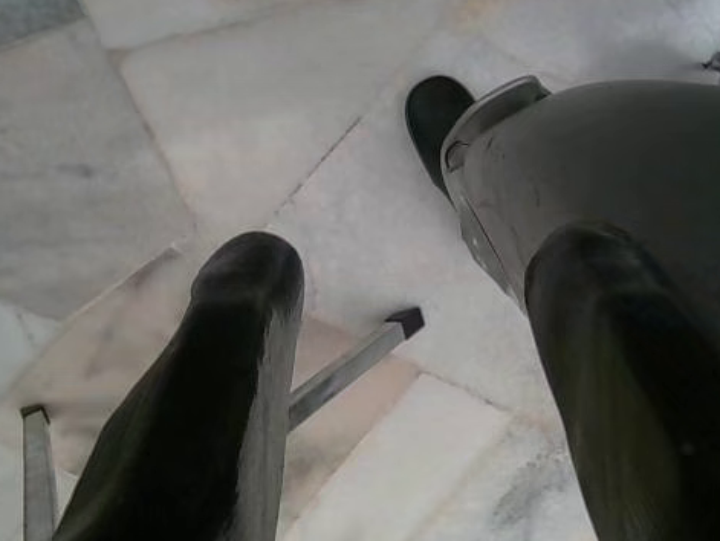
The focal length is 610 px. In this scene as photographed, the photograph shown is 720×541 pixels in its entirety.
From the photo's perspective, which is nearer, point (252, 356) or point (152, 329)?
point (252, 356)

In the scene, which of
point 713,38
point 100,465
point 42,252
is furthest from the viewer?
point 42,252

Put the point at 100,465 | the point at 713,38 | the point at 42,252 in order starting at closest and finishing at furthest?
1. the point at 100,465
2. the point at 713,38
3. the point at 42,252

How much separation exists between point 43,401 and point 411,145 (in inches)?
18.63

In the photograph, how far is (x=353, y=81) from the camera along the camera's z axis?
561 millimetres

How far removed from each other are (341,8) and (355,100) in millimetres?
82

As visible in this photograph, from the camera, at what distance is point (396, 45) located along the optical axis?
55.0 centimetres

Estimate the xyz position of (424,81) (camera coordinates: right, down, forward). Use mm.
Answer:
(59, -172, 555)

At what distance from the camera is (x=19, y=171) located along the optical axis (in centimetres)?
60.6

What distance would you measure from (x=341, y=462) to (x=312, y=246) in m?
0.23

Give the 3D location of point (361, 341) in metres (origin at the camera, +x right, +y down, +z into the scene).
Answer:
(0.002, 0.065, 0.571)

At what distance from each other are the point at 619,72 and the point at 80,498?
1.914 feet

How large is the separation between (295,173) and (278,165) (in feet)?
0.06

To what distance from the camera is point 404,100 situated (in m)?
0.56

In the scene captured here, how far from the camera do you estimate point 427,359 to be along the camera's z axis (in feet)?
2.05

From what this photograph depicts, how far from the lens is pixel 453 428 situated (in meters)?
0.65

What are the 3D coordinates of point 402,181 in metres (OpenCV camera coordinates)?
(0.041, -0.085, 0.581)

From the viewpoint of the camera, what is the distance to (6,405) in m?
0.67

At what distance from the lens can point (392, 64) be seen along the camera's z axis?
1.821 ft

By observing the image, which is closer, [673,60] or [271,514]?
[271,514]

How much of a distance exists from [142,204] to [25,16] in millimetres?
204

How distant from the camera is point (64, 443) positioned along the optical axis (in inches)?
26.73

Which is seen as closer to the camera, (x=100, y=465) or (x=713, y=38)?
(x=100, y=465)
